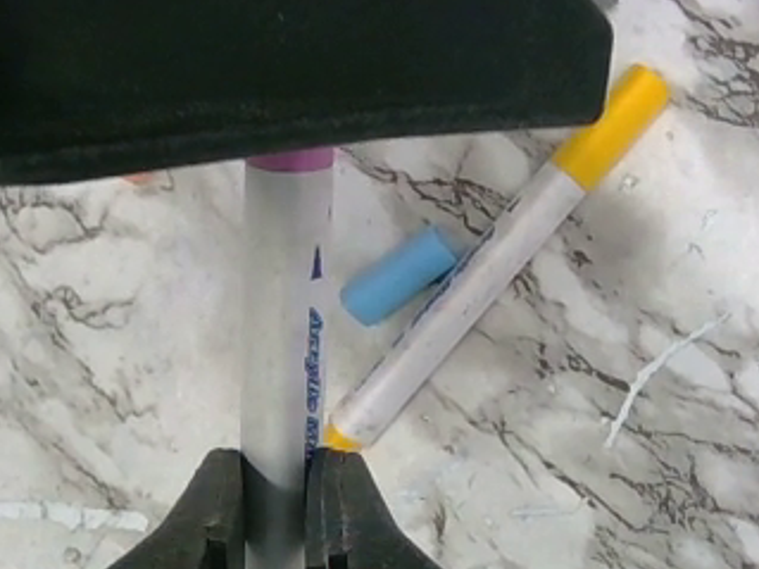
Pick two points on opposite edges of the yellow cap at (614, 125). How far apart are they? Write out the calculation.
Physical span: about 3.1 cm
Edge pixels: (571, 175), (659, 75)
Span in the image = sqrt((659 - 571)^2 + (175 - 75)^2) = 133 px
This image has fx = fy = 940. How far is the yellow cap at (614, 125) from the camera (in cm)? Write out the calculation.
Distance = focal length * physical span / span in the image = 940 * 3.1 / 133 = 21.9 cm
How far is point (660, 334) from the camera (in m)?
0.229
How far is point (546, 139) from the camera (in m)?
0.235
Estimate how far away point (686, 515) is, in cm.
22.9
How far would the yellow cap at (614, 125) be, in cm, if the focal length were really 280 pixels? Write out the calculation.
Distance = focal length * physical span / span in the image = 280 * 3.1 / 133 = 6.5 cm
